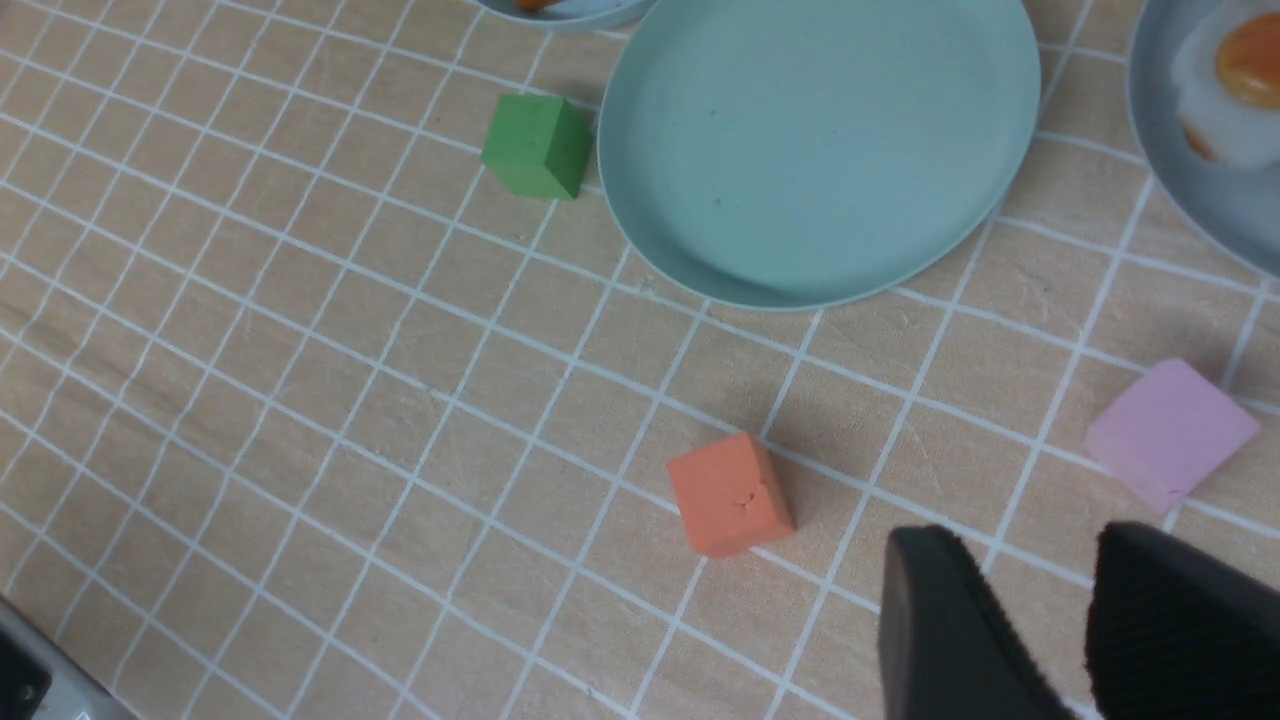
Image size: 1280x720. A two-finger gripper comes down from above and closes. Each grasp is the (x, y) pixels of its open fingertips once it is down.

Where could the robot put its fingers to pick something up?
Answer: [[521, 219], [576, 95]]

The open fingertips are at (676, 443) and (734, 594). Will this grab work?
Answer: Yes

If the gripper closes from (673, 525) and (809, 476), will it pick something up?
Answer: Yes

